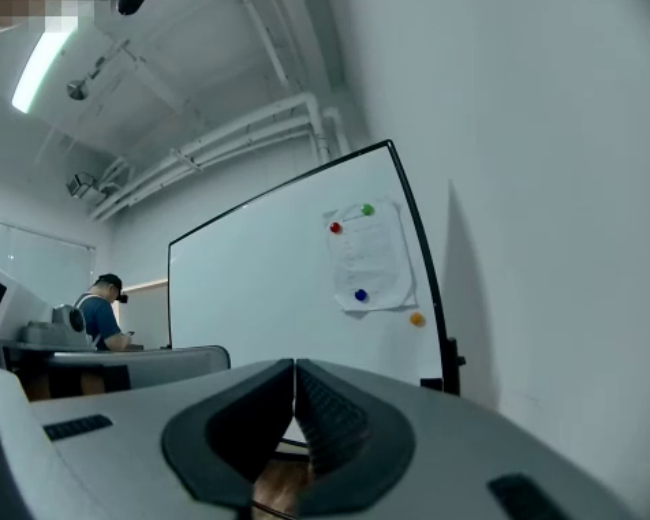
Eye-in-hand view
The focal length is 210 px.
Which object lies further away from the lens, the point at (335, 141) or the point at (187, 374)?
The point at (335, 141)
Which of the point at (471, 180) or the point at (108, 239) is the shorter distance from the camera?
The point at (471, 180)
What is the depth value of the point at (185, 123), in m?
1.83 m
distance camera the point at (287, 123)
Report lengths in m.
1.55 m
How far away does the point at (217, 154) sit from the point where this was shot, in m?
1.66 m
